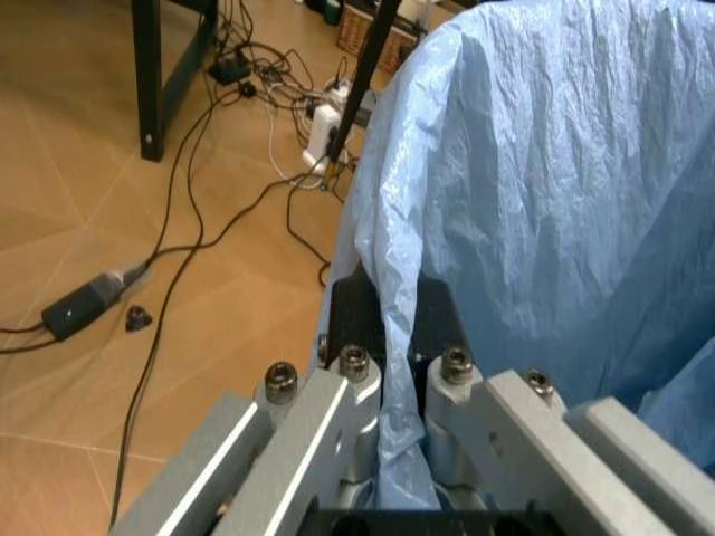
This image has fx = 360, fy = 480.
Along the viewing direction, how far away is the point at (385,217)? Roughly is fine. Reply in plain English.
The point at (385,217) sits 99 mm from the camera.
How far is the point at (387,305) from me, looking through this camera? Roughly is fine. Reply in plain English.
The point at (387,305) appears at a camera distance of 95 mm.
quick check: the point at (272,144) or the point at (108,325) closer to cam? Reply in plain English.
Depth-wise, of the point at (272,144) and the point at (108,325), the nearer is the point at (108,325).
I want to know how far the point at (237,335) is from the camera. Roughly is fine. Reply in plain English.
The scene depth at the point at (237,335) is 845 mm.
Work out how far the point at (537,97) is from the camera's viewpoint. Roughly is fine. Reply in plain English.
Seen from the camera, the point at (537,97) lies at a depth of 132 mm.
